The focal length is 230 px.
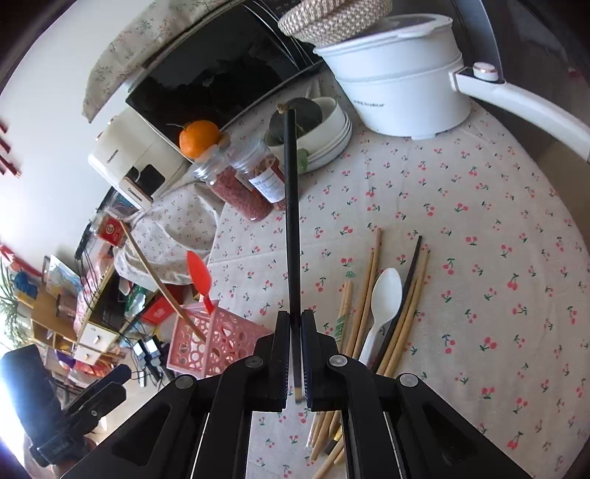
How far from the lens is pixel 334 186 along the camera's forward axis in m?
0.333

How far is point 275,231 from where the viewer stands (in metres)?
0.356

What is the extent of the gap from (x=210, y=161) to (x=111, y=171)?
1.425 ft

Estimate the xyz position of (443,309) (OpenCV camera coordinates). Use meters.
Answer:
(0.139, 0.047, 0.179)

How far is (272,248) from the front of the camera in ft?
1.126

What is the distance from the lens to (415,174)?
26.2cm

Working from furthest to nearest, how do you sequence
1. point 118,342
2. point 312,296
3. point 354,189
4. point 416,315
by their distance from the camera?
point 118,342
point 354,189
point 312,296
point 416,315

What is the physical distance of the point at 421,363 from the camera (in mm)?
168

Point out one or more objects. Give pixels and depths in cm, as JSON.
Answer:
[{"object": "black chopstick", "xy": [291, 221], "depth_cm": 10.3}]

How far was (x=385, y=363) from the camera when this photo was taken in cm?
18.3

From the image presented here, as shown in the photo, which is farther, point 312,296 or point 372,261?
point 312,296

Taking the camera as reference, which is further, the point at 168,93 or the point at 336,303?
the point at 168,93

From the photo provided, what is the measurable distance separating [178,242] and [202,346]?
0.457 metres

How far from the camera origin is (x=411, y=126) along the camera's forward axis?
261 mm

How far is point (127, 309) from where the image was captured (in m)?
0.800

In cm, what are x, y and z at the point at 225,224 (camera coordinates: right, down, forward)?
(-14.7, -7.1, 45.2)

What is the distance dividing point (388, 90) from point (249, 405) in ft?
1.122

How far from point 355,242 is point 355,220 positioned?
34 millimetres
